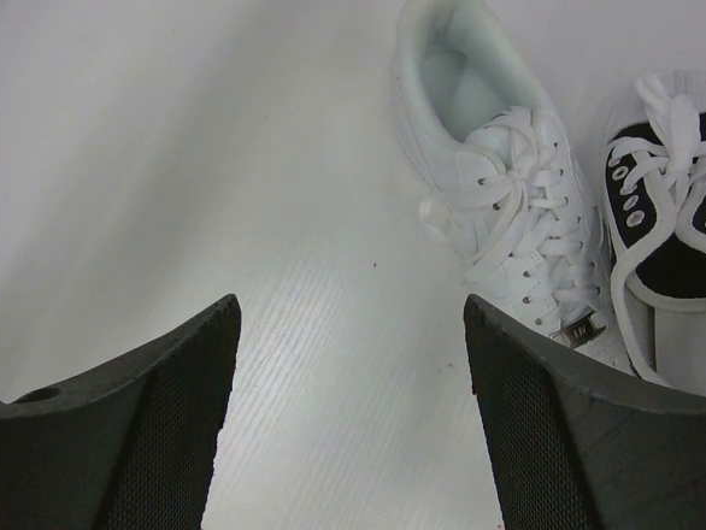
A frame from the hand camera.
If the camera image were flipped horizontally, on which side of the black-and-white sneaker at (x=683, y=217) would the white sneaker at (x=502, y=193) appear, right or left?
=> right
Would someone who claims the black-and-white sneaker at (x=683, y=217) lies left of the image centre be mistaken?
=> yes
